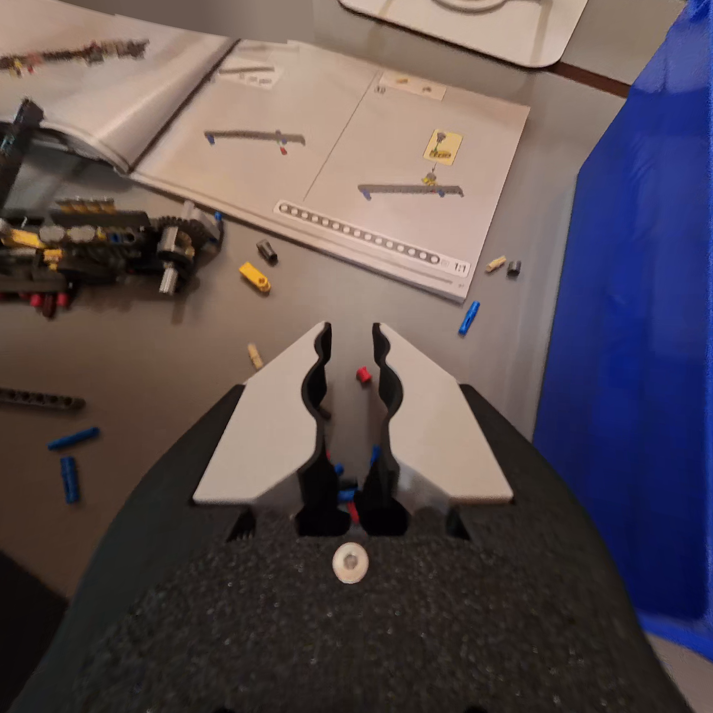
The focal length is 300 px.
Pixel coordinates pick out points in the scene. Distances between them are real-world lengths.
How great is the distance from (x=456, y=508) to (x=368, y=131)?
27.7 centimetres

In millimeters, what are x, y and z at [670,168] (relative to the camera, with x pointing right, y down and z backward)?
(130, -78, -124)

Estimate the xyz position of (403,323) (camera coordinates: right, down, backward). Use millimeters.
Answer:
(30, -21, -194)

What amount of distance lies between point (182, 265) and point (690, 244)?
242mm

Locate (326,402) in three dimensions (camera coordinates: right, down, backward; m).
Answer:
(-0.018, 0.027, -0.178)

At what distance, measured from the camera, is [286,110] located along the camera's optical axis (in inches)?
9.62

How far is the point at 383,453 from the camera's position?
0.073 m

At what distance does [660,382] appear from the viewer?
0.096 m

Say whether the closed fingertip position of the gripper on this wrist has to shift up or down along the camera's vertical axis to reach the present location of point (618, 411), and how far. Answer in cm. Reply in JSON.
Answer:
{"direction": "down", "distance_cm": 3.6}

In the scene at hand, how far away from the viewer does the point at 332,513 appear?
0.158m

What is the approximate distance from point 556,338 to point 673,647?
159 millimetres

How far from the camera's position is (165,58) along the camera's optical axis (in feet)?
0.799

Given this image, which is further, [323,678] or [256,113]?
[256,113]

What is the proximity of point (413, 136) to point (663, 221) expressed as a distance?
0.619 feet

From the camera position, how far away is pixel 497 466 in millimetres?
69

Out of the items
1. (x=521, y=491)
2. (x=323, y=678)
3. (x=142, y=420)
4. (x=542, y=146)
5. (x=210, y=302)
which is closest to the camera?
(x=323, y=678)

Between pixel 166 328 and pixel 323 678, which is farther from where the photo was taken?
pixel 166 328

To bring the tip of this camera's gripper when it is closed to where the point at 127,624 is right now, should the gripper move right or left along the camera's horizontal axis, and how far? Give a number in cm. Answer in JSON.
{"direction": "left", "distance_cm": 3.2}

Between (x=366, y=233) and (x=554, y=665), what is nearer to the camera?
(x=554, y=665)

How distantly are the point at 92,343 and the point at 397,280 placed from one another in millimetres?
197

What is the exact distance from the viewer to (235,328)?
0.626ft

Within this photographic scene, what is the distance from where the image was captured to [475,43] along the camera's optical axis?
27.6 centimetres

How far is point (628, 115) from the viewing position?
179 mm

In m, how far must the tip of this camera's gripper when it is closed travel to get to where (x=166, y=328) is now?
0.125

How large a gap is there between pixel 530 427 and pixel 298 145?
261 mm

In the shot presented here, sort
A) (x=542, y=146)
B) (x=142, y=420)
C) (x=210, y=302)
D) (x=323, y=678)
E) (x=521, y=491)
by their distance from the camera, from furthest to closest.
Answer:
(x=542, y=146) > (x=210, y=302) > (x=142, y=420) > (x=521, y=491) > (x=323, y=678)

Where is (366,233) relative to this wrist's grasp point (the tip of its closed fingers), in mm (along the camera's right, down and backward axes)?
(8, -72, -59)
